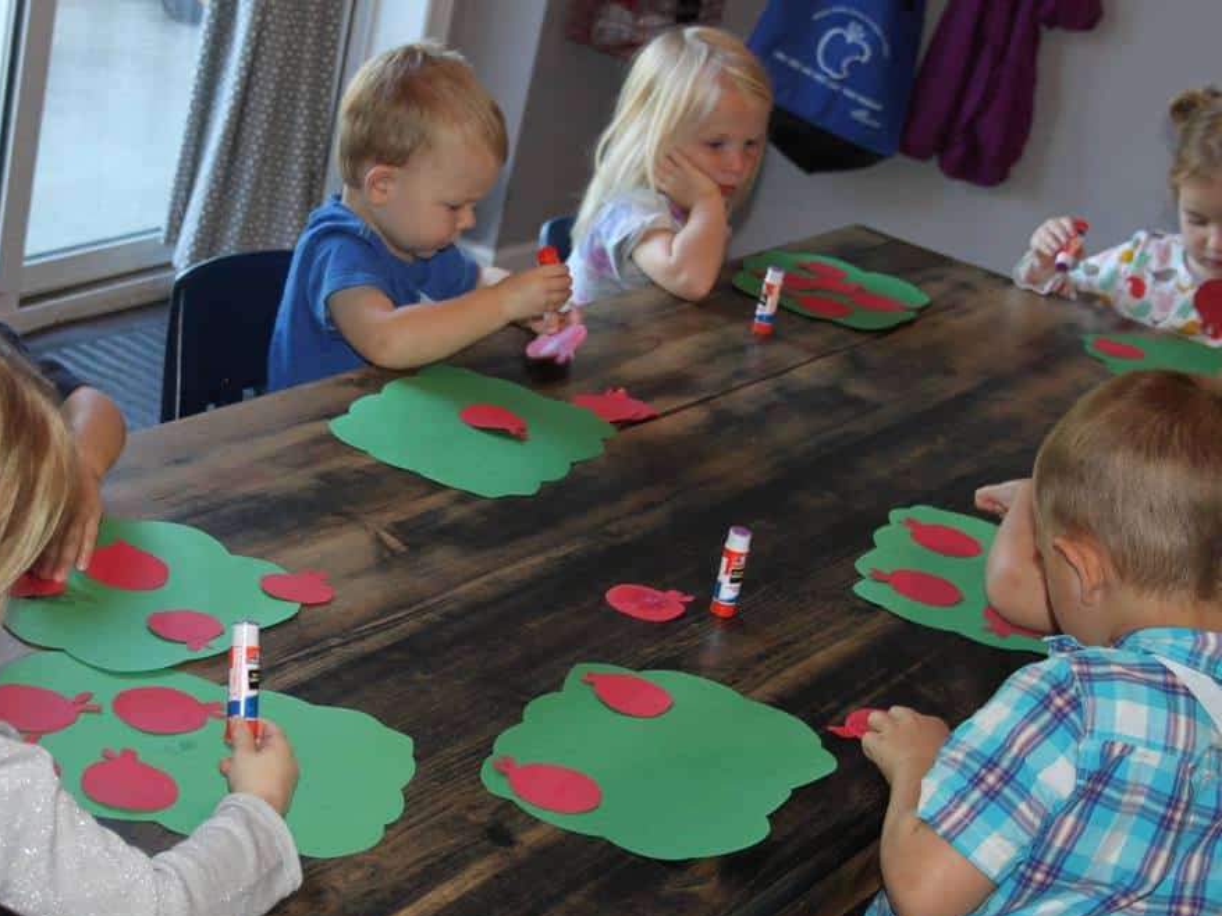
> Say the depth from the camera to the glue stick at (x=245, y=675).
Close to 197cm.
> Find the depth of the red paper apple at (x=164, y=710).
202cm from the camera.
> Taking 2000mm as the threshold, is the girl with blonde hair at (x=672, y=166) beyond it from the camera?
Yep.
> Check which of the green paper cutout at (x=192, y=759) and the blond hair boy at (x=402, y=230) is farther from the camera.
The blond hair boy, it's more distant.
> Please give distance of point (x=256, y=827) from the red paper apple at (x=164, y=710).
About 19cm, straight-line.
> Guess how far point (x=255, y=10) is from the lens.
432cm, roughly.
